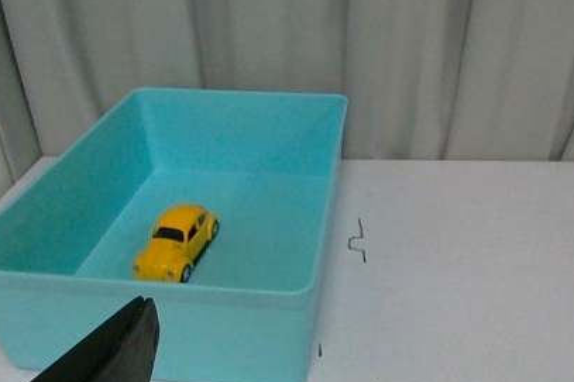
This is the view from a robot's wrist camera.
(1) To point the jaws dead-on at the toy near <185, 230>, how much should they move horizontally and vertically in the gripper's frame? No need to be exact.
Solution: left 12 centimeters, then down 20 centimeters
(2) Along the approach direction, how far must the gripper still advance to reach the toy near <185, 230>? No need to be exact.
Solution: ~31 centimeters
